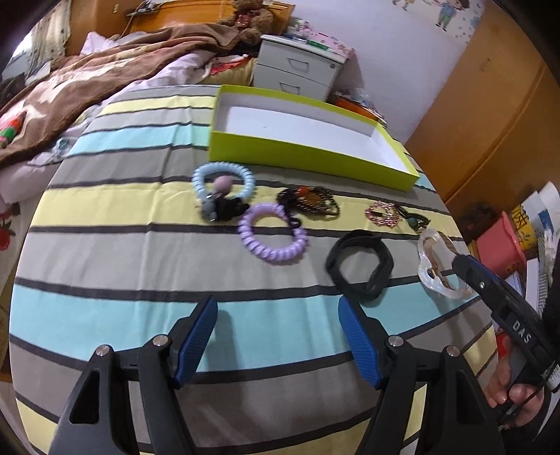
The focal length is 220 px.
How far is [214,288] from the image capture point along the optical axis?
134 millimetres

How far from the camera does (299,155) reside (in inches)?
7.88

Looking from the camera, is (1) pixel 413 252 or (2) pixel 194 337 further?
(1) pixel 413 252

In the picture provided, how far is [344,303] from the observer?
112 mm

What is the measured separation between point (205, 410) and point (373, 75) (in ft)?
5.153

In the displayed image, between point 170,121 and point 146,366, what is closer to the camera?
point 146,366

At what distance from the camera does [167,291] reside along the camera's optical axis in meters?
0.123

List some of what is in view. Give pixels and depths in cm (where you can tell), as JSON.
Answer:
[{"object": "blue coil tie", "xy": [242, 175]}, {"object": "purple coil tie", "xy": [270, 252]}, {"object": "green box", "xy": [308, 151], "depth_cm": 19.5}, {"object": "dark bead bracelet", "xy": [312, 201]}, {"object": "black band", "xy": [382, 266]}, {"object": "pink bracelet", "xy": [383, 214]}]

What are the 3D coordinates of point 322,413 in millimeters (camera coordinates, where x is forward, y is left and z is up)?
(104, -29, -112)

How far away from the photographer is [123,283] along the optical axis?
11.5cm

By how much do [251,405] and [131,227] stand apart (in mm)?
148

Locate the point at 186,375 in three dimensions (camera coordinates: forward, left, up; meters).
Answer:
(0.064, 0.034, -0.051)

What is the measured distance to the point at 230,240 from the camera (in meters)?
0.155

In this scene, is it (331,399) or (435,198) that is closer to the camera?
(331,399)

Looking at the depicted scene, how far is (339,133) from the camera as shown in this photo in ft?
0.991

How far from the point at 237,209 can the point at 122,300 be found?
106mm

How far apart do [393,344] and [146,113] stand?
0.344m

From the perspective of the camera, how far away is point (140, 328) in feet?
0.344
